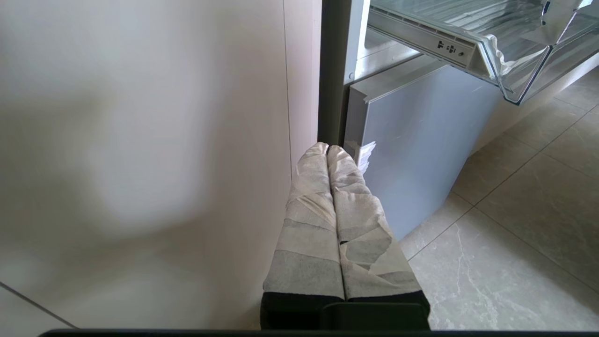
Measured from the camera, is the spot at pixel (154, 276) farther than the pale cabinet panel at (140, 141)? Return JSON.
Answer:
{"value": true}
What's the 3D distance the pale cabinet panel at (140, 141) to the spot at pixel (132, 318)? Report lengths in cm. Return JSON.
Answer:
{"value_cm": 41.6}
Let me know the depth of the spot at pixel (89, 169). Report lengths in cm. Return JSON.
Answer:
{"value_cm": 37.6}
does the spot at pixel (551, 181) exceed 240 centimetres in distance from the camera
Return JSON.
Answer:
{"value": false}
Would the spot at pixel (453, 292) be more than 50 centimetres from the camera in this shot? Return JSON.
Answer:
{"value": true}
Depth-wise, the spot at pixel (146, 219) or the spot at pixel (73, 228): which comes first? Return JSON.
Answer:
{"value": "spot at pixel (73, 228)"}
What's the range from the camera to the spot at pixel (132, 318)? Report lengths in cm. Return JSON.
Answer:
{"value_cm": 61.0}
